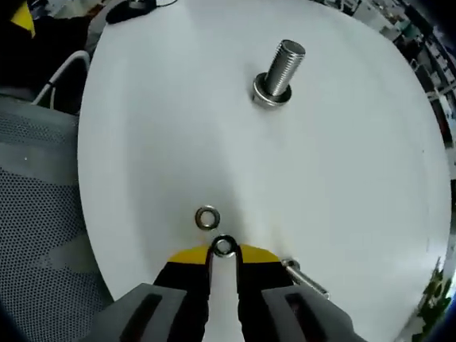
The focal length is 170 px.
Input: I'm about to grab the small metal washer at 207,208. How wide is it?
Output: 19 mm or so.
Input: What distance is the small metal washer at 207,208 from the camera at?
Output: I'd say 128 mm.
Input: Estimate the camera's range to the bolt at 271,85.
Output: Roughly 122 mm from the viewpoint.
